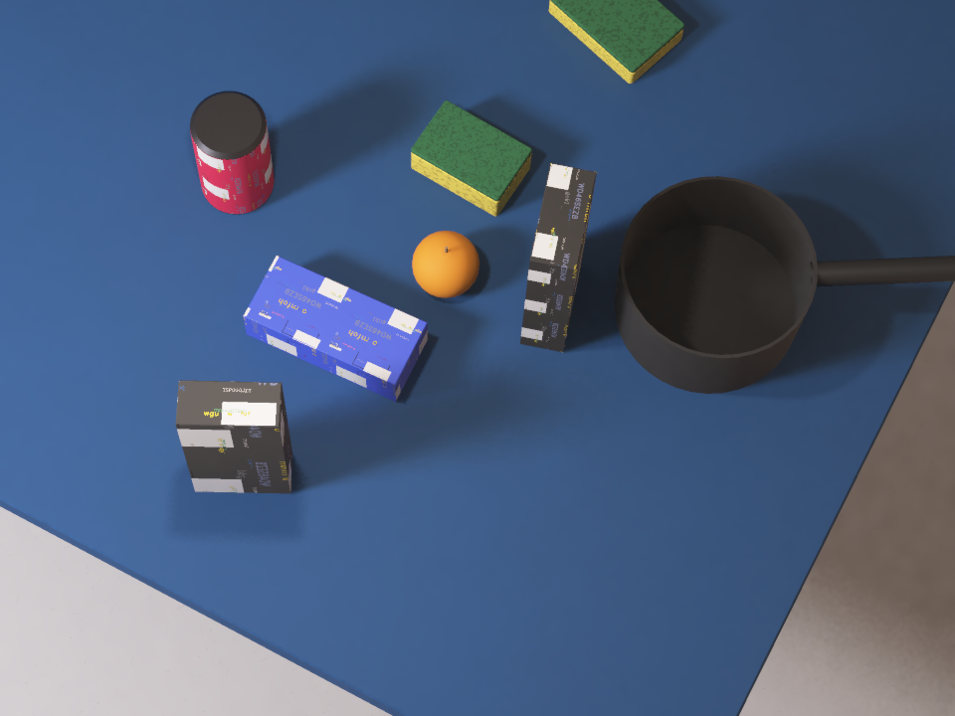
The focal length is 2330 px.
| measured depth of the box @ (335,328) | 2.02m |
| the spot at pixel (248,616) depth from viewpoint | 1.98m |
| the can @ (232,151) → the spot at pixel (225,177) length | 0.04m |
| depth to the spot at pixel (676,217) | 2.09m |
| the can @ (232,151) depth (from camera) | 2.00m |
